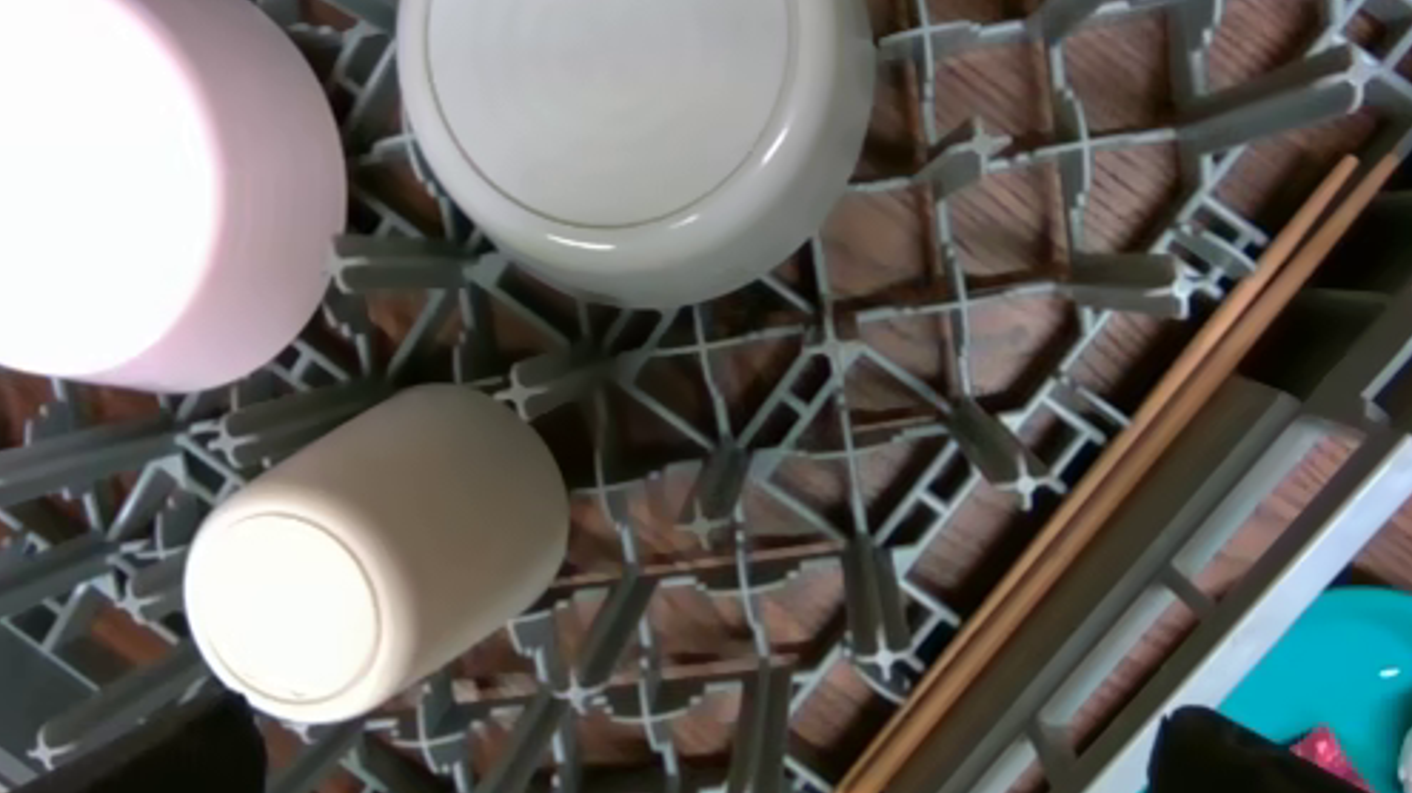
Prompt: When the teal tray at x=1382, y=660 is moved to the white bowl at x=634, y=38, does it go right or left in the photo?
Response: Left.

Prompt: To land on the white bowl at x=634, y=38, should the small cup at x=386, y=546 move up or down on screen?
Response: Up.

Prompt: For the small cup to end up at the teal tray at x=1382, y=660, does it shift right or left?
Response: Right.

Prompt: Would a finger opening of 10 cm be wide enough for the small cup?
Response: Yep.

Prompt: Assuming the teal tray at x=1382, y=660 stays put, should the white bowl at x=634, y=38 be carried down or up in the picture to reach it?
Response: Down.

